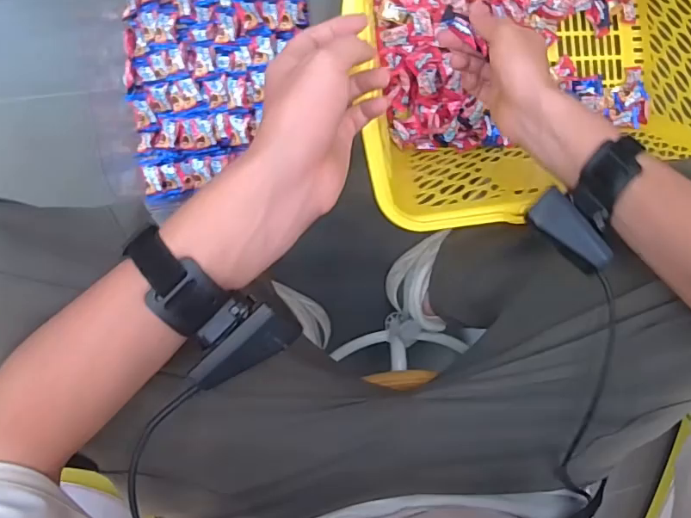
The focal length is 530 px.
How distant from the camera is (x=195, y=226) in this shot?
269 millimetres

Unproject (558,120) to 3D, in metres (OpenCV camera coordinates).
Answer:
(0.155, -0.095, 0.351)

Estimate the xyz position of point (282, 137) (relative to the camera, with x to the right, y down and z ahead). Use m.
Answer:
(-0.033, -0.064, 0.275)

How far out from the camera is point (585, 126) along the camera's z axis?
340mm

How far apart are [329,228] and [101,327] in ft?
1.479

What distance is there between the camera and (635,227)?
33.0 cm

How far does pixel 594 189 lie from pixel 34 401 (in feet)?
1.245

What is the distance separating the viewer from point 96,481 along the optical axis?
1.195 ft

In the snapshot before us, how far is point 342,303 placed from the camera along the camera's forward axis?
72.2 cm

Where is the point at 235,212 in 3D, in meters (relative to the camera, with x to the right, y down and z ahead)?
(-0.057, -0.023, 0.271)

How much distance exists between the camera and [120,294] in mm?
267

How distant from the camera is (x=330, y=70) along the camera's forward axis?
0.286 metres

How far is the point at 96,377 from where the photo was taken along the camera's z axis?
0.871 feet

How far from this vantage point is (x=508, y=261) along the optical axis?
49.1 cm
